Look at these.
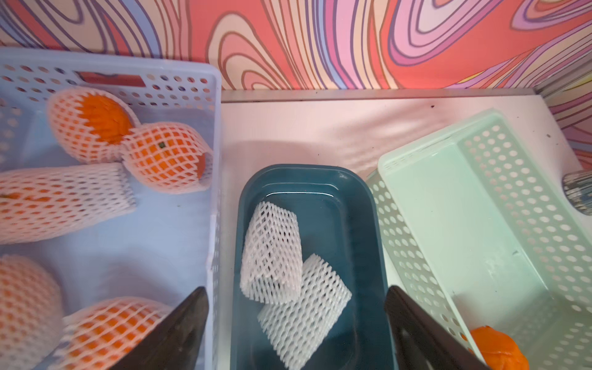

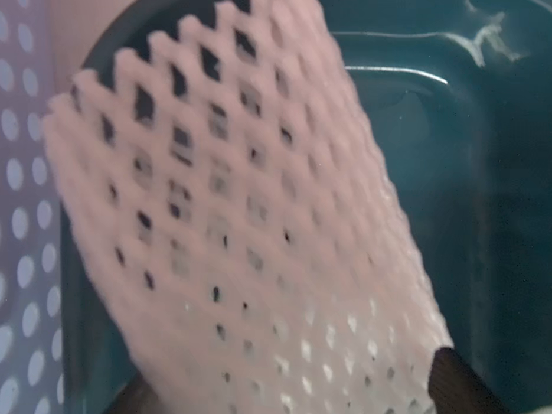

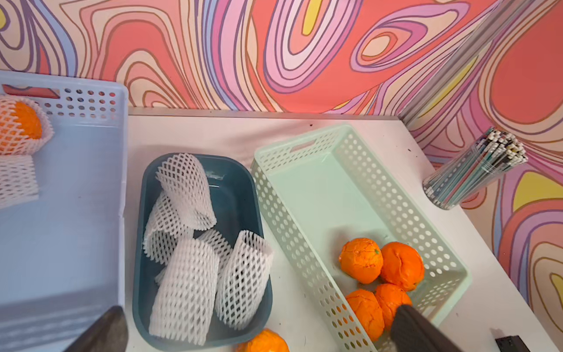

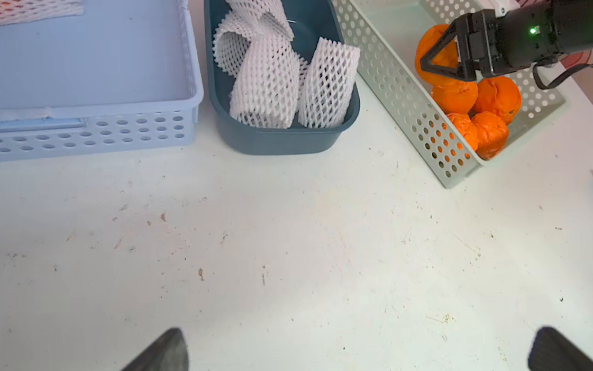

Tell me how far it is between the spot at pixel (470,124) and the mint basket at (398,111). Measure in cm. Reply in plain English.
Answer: That's roughly 9.7 cm.
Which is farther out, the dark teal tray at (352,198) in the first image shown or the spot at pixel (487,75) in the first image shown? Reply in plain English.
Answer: I think the spot at pixel (487,75) in the first image shown.
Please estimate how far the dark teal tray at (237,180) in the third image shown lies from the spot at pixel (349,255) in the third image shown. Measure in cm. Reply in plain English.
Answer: They're about 21.2 cm apart.
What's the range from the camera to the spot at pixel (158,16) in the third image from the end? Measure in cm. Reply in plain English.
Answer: Maybe 9.9 cm.
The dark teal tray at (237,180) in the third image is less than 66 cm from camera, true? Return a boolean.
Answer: true
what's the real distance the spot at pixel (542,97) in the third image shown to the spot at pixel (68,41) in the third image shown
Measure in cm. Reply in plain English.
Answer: Approximately 89.7 cm.
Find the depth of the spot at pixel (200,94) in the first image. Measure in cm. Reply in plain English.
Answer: It's 27.5 cm away.
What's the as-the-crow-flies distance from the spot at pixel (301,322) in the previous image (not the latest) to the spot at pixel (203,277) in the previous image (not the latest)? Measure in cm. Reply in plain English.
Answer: I get 18.5 cm.
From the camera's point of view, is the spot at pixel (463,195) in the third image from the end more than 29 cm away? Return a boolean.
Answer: false
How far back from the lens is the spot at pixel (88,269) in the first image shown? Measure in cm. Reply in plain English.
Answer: I'd say 23.3 cm.
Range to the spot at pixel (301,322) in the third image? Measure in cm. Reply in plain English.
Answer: That's 44.0 cm.
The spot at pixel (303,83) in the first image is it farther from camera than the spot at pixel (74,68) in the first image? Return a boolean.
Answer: true
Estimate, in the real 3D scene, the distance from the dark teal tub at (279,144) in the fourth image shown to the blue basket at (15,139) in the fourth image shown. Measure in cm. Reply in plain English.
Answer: They're about 21.7 cm apart.
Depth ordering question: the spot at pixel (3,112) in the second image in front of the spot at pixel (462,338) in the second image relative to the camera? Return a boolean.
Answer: true
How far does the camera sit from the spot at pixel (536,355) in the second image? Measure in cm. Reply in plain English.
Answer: Approximately 15.6 cm.
